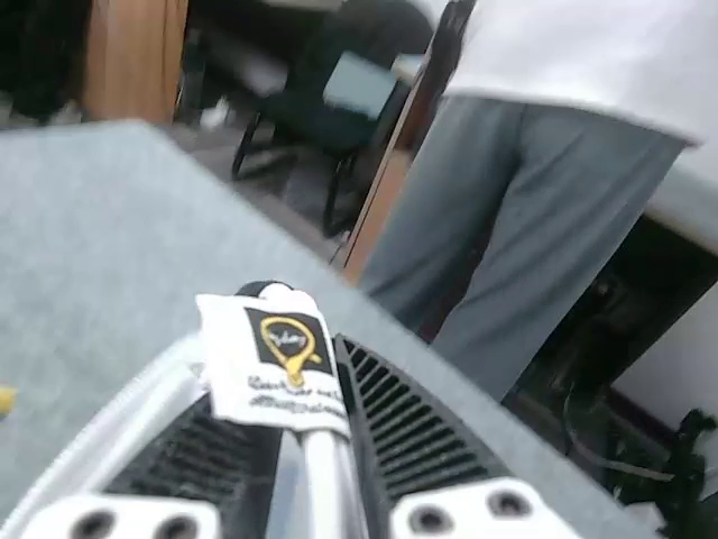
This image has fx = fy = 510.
Camera-to-spot at pixel (522, 36) range in inches?

27.8 inches

Estimate the distance between the camera and the spot at pixel (396, 423). [inches]

3.9 inches

Where along the depth axis is the spot at pixel (58, 26), counting from the camera in inches?

66.9 inches

Give me the depth of the spot at pixel (462, 307). [inches]

38.0 inches

Find the distance between the spot at pixel (561, 131) and the camera. [inches]

29.0 inches

Give the depth of the spot at pixel (35, 373) relative to the camera. [inches]

15.1 inches

